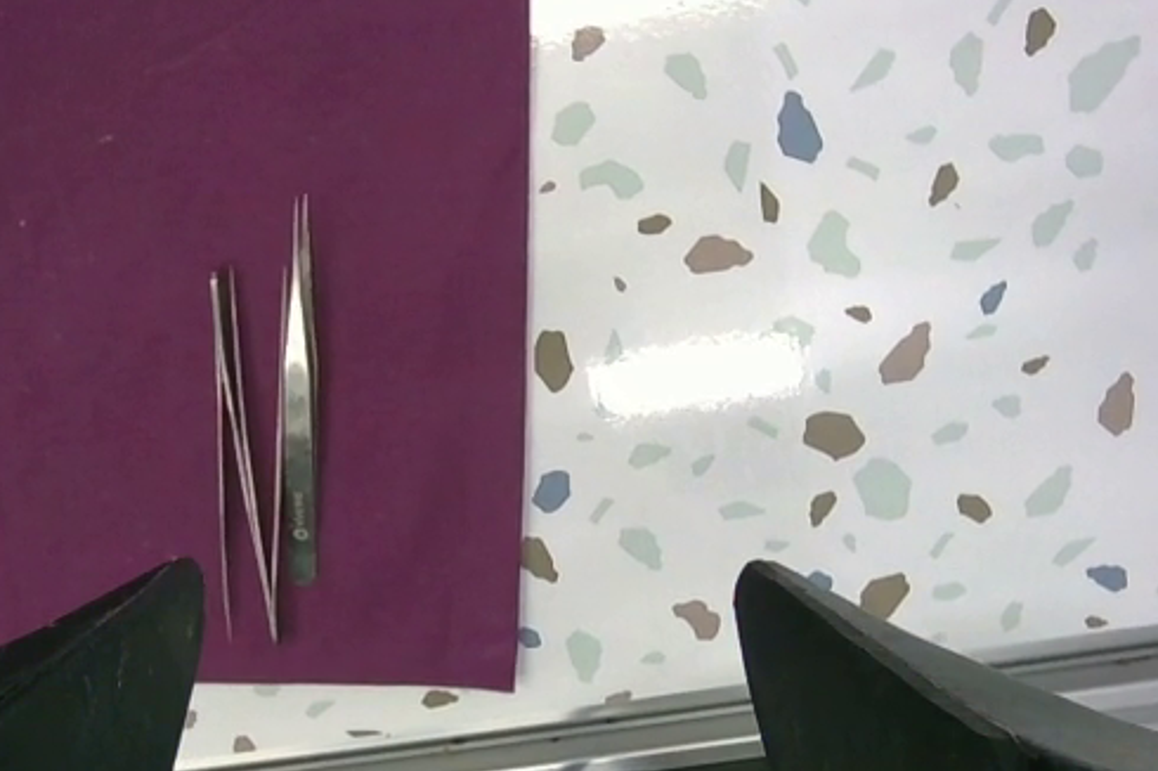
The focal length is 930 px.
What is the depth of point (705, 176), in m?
0.287
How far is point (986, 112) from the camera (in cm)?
27.9
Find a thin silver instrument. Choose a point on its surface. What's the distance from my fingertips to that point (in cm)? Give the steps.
Where the fingertips would meet: at (468, 585), depth ~ 14.9 cm
Thin silver instrument: at (298, 353), depth ~ 30.0 cm
Forward = object depth - fingertip depth = 30.0 - 14.9 = 15.1 cm
Right of the fingertips ~ -5.6 cm
Down from the fingertips ~ -5.7 cm
Total distance = sqrt(forward**2 + right**2 + down**2) = sqrt(15.1**2 + (-5.6)**2 + (-5.7)**2) = 17.1 cm
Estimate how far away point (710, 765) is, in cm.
35.1
